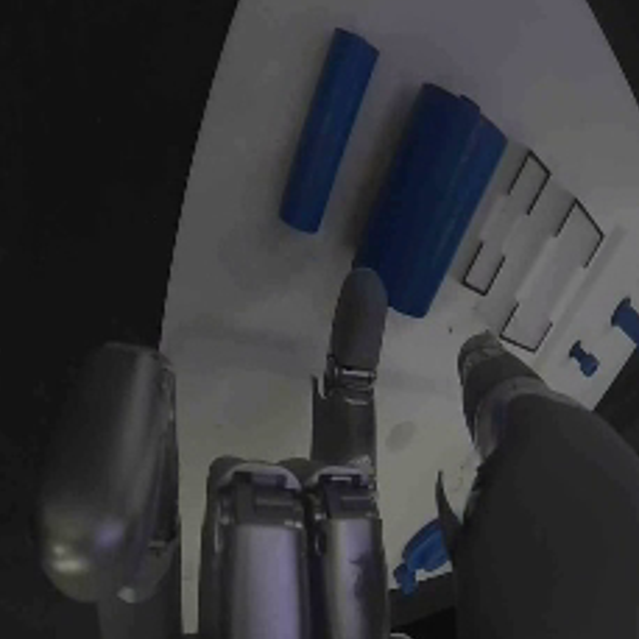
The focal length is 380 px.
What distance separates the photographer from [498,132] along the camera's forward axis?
0.363ft

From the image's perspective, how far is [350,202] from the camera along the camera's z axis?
0.464 feet

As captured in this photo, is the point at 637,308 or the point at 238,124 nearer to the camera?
the point at 238,124

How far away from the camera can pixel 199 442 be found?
0.509 ft

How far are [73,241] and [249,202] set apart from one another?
0.061 metres

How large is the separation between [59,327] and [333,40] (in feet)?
0.397

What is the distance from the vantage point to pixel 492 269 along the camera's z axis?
162 millimetres

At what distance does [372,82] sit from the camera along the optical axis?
4.85 inches

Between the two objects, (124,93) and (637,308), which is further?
(637,308)

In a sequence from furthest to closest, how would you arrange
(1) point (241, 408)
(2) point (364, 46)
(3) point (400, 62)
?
(1) point (241, 408) > (3) point (400, 62) > (2) point (364, 46)

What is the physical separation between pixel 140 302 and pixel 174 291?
1.4 cm

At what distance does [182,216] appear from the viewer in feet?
0.404

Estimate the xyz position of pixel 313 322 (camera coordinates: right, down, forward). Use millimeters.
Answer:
(-2, 1, 159)

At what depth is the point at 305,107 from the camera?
0.121 metres

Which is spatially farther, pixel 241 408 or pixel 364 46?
pixel 241 408

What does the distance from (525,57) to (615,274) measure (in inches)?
5.83

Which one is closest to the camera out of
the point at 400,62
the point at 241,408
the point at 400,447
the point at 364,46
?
the point at 364,46

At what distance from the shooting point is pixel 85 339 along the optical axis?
0.132 m

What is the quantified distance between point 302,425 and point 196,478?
0.053 m

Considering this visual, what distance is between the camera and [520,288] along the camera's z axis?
0.168 meters

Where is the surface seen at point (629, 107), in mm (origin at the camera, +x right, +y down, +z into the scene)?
(161, -105, 155)

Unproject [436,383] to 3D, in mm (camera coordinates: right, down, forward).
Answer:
(65, 28, 202)

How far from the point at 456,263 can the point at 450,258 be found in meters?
0.038
